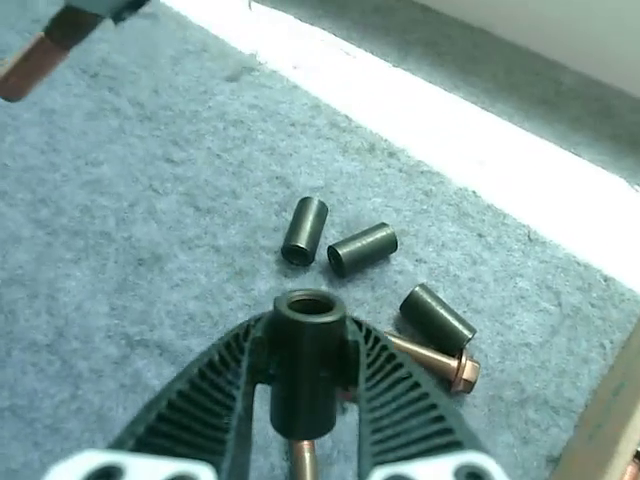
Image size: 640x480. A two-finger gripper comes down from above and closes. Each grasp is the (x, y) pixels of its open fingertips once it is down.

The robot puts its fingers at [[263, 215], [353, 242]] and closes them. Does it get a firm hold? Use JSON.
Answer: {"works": false, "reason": "blocked"}

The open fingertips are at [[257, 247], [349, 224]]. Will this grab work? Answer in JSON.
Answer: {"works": true}

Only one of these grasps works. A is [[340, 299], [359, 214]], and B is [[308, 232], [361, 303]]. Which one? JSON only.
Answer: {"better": "A", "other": "blocked"}

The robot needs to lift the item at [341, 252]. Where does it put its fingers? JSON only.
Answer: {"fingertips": [[343, 229], [383, 282]]}

